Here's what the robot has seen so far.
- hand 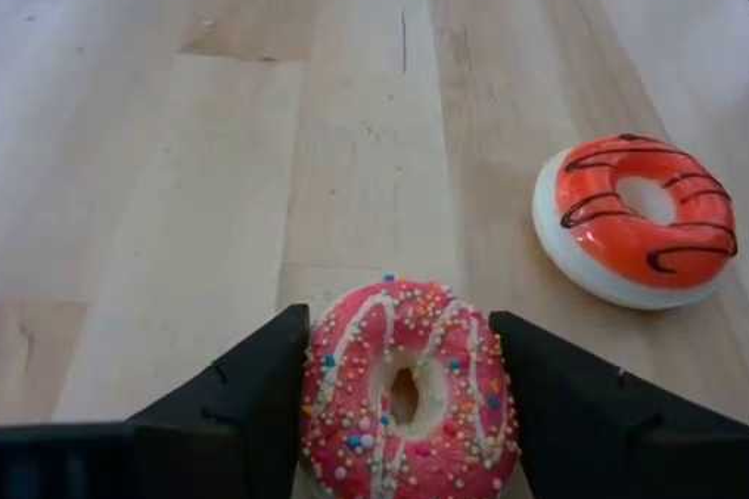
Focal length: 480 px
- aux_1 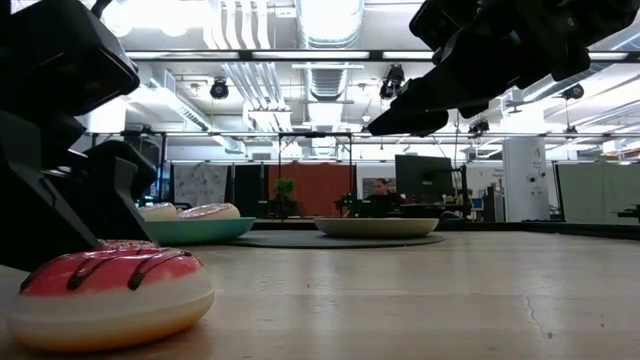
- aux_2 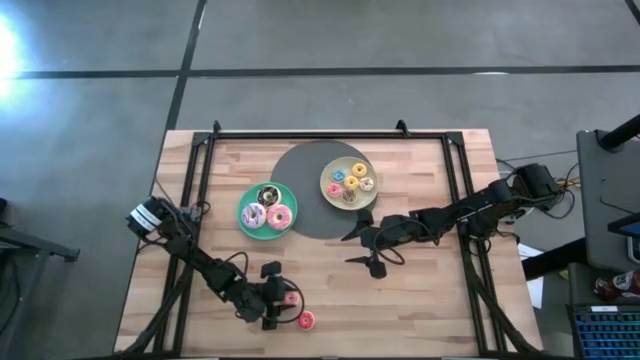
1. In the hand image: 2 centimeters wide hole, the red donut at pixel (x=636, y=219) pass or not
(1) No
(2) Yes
(1)
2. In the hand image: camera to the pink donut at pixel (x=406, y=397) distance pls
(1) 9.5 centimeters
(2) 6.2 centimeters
(1)
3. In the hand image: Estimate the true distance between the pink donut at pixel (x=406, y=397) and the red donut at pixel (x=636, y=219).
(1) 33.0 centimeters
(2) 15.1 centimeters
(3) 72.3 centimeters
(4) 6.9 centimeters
(4)
